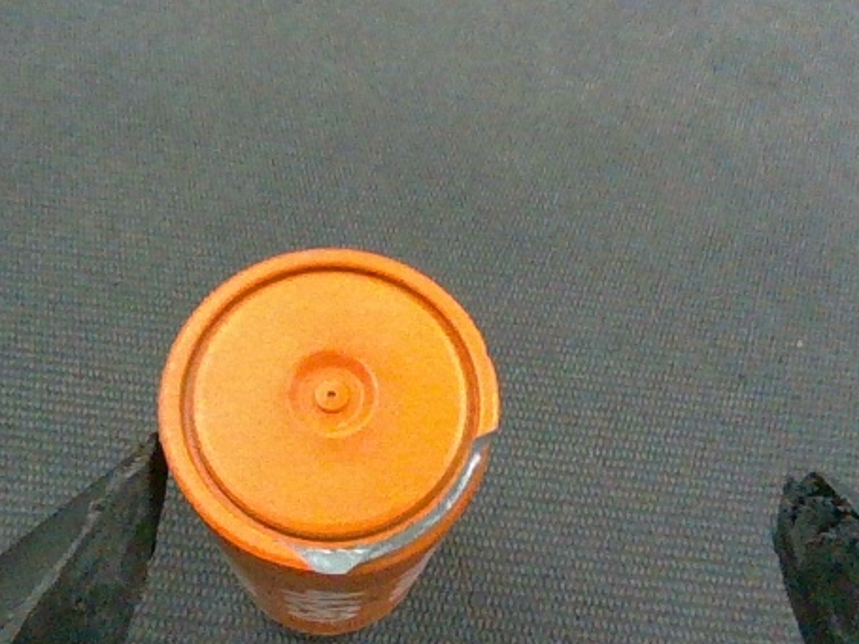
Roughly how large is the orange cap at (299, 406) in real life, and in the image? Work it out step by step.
Real size ~ 4.2 cm
Endpoints: (166, 454), (483, 341)
Size in pixels = sqrt((483 - 166)**2 + (454 - 341)**2) = 337 px
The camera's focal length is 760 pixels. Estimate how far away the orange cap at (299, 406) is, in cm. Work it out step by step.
Depth = focal length * real size / size in pixels = 760 * 4.2 / 337 = 9.5 cm
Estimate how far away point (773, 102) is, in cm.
25.8
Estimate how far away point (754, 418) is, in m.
0.192
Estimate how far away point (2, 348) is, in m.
0.186
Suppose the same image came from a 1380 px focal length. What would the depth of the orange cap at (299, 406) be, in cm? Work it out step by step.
Depth = focal length * real size / size in pixels = 1380 * 4.2 / 337 = 17.2 cm
